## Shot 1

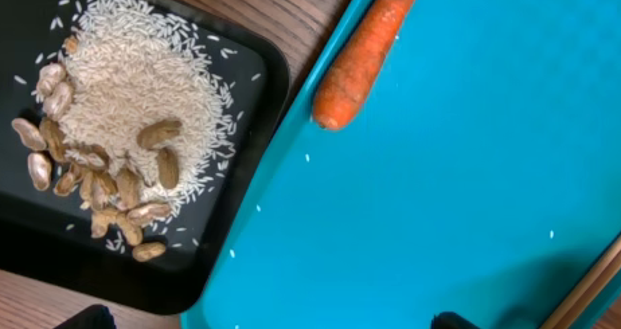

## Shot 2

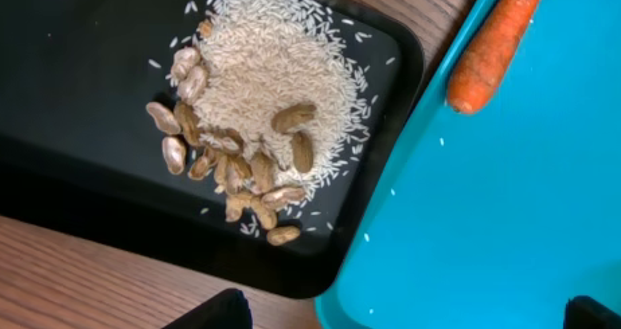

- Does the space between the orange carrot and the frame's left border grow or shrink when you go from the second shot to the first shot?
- Shrink.
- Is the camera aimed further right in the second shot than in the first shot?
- No.
